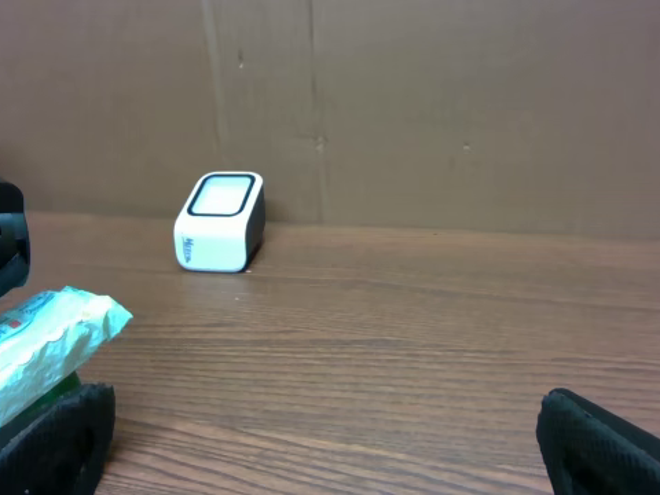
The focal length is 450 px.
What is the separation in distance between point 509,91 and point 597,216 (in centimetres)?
19.5

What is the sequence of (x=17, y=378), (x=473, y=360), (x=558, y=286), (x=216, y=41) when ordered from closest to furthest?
1. (x=17, y=378)
2. (x=473, y=360)
3. (x=558, y=286)
4. (x=216, y=41)

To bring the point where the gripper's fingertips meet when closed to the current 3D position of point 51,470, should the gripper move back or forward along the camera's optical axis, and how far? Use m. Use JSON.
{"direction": "back", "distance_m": 0.018}

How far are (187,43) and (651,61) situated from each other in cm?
55.4

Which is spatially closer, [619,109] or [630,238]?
[619,109]

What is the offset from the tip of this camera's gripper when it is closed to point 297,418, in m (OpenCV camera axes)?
(-0.023, 0.090, 0.230)

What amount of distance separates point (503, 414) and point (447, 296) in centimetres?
15.9

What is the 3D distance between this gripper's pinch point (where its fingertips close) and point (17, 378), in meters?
0.211

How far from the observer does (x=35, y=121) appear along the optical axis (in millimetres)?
701

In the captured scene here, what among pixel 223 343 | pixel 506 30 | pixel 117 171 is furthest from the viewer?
pixel 117 171

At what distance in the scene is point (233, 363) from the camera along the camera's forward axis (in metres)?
0.384

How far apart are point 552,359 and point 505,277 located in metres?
0.137

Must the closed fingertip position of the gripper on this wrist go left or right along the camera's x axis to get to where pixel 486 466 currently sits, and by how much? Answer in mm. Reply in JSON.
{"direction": "right", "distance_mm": 100}

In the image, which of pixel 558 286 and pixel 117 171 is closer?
pixel 558 286

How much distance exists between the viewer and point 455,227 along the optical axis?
2.001 ft

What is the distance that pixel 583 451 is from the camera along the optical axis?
79 millimetres

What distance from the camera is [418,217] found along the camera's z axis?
2.023ft

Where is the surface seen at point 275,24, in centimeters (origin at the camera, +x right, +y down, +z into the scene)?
(-6.8, -28.0, 55.5)

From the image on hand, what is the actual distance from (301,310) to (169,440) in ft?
0.584

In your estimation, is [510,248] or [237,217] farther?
[510,248]

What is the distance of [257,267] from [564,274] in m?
0.349

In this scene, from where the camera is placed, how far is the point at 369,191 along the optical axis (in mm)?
618

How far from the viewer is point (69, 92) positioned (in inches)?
26.18

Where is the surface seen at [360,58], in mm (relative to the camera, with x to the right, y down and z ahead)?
(38, -233, 548)

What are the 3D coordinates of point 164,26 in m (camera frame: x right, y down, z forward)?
(-0.221, -0.294, 0.588)

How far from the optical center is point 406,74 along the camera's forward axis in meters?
0.544

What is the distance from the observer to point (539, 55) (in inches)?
19.77
